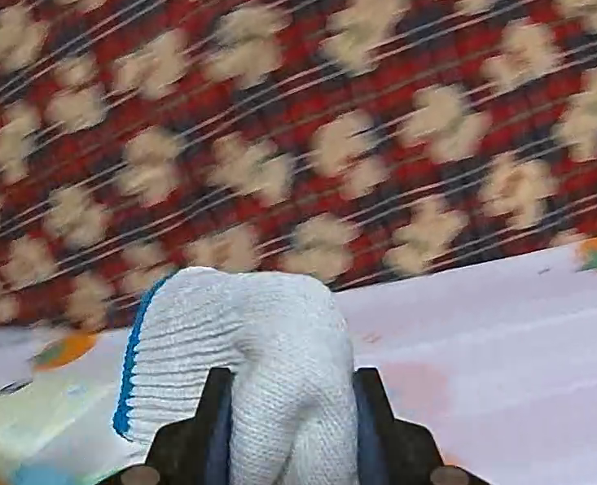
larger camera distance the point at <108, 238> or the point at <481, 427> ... the point at <108, 238>
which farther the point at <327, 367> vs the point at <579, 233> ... the point at <579, 233>
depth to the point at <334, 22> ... 16.1 inches
